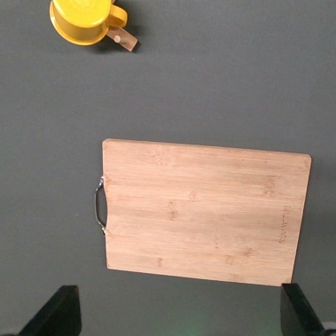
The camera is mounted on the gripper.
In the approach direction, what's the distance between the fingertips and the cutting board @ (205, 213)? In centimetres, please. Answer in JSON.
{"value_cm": 40.8}
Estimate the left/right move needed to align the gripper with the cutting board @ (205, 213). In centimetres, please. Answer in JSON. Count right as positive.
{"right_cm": 1.3}
